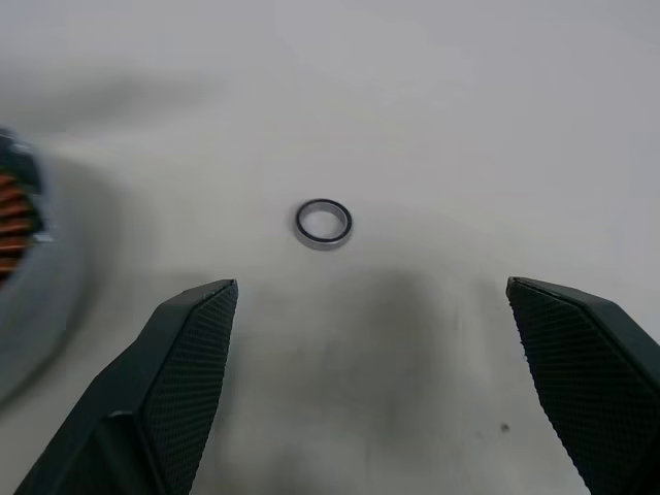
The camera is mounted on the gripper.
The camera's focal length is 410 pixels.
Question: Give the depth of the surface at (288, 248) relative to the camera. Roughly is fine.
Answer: About 13 cm.

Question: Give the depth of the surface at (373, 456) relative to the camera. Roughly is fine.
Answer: About 10 cm.

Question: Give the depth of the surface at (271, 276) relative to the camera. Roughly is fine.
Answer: About 13 cm.

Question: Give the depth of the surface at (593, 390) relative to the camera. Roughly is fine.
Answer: About 7 cm.

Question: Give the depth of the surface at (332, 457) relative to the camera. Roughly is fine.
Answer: About 10 cm.

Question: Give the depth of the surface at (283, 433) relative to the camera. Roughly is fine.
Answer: About 10 cm.

